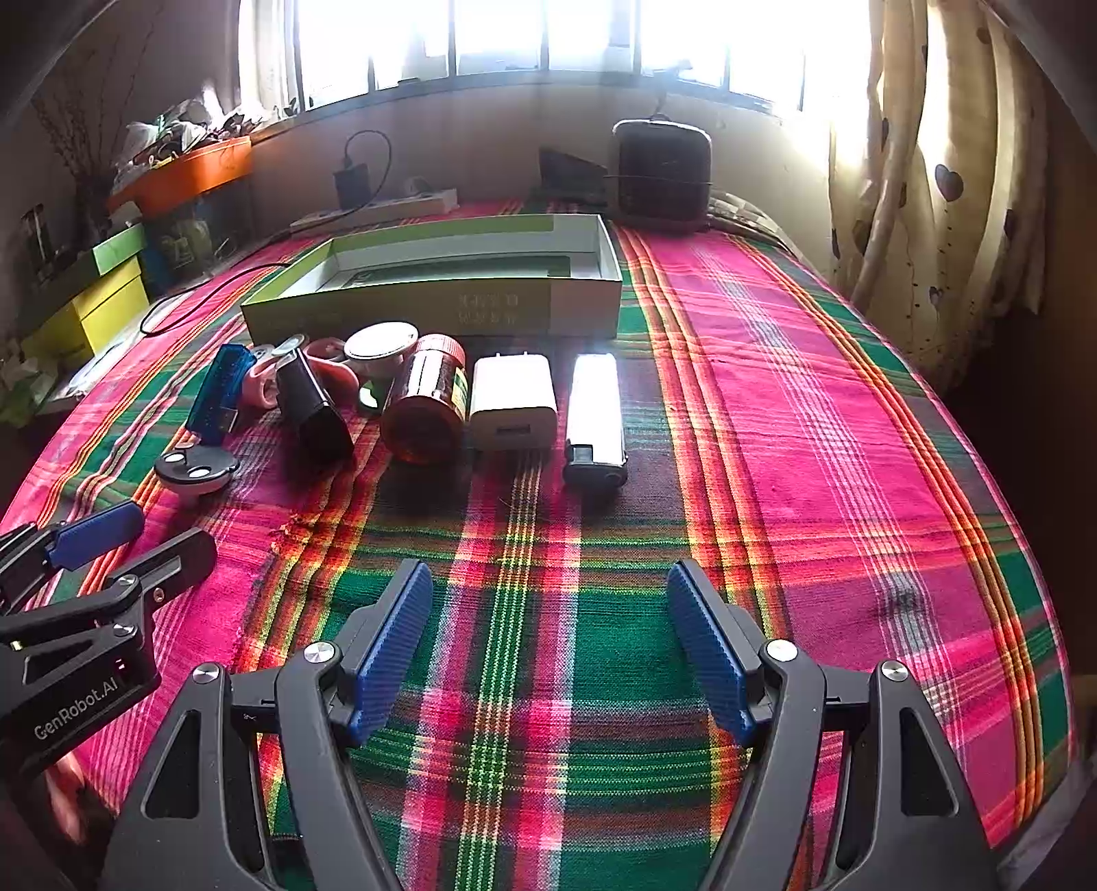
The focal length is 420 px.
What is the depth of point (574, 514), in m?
0.143
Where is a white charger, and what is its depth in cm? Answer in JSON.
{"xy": [512, 406], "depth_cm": 15.2}
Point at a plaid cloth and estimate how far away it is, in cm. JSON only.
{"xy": [550, 747], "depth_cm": 8.9}
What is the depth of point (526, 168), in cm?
53.5
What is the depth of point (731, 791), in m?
0.076
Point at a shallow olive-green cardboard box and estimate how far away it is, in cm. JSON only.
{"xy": [489, 286], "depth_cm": 20.8}
